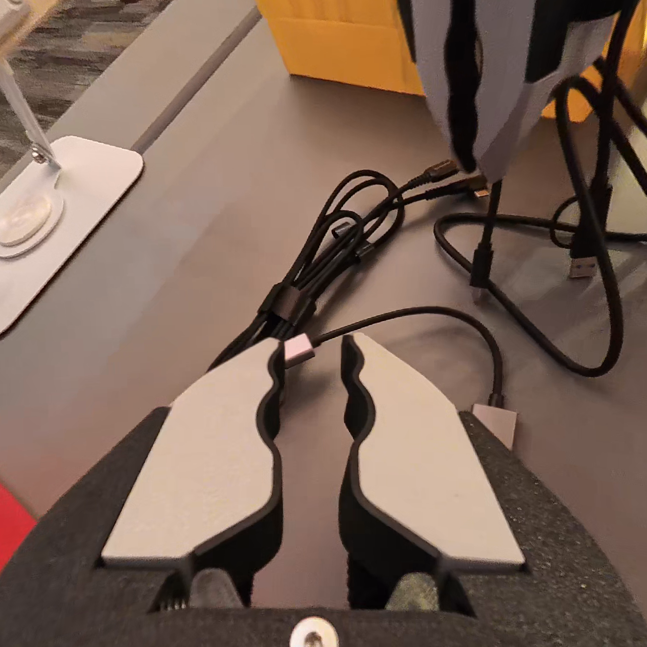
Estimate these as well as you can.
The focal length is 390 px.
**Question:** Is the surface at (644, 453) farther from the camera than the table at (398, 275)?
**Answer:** No

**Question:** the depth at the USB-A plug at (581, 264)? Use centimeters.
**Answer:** Depth: 22.1 cm.

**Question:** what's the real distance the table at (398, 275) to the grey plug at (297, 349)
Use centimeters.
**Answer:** They're about 8.8 cm apart.

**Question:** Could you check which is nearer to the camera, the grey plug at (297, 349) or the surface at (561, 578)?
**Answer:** The surface at (561, 578), I think.

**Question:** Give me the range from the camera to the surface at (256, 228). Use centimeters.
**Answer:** About 31.6 cm from the camera.

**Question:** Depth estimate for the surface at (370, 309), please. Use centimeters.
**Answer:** The camera is 25.3 cm from the surface at (370, 309).

